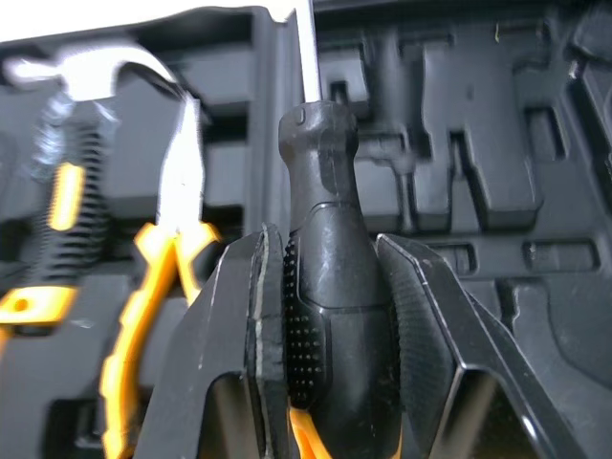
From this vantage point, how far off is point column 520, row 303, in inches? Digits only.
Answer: 5.1
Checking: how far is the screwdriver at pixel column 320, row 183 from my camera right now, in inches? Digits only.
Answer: 3.5
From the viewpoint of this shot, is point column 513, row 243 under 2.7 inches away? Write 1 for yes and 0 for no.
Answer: 0
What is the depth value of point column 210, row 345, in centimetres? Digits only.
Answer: 5.6
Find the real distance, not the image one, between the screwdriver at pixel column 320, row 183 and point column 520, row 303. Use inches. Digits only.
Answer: 3.5
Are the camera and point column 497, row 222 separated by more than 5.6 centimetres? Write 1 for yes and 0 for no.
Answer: 1
